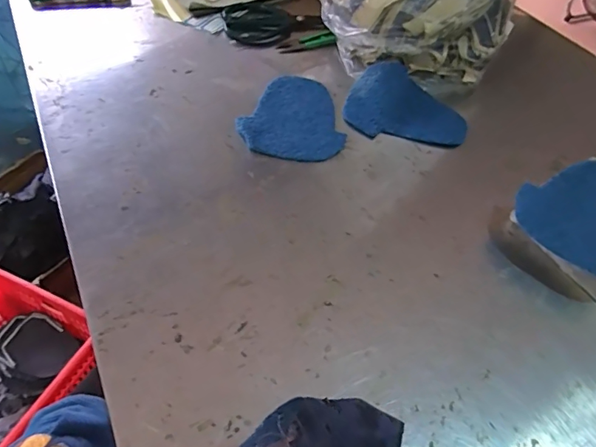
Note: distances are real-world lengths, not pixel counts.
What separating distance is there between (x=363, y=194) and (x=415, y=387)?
0.689ft

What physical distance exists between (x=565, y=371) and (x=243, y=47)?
57.6 centimetres

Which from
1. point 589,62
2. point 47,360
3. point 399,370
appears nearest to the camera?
point 399,370

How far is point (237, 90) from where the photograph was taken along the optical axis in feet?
1.963

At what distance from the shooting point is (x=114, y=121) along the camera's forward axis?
53.8cm

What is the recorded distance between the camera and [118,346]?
0.360m

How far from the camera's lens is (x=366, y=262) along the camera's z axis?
0.428 meters

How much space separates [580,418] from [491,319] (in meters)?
0.097

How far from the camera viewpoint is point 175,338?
367 mm

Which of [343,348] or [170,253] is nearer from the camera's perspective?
[343,348]

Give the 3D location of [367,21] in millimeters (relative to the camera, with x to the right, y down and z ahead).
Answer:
(93, -270, 599)

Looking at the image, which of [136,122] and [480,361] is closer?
[480,361]

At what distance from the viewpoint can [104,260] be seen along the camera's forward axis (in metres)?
0.409

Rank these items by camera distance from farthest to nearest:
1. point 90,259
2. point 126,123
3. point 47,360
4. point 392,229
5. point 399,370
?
point 47,360 > point 126,123 > point 392,229 > point 90,259 > point 399,370

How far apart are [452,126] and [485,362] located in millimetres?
309

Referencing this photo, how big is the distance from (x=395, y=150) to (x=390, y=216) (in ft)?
0.361

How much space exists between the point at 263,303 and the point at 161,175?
189mm

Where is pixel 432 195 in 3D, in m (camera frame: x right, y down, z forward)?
(0.149, -0.031, 0.497)

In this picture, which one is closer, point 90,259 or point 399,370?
point 399,370

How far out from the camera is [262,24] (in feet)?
2.306

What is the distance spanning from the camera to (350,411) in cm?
27.2

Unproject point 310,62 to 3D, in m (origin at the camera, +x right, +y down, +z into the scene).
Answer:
(0.018, -0.236, 0.654)

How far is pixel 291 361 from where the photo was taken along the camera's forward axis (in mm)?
360
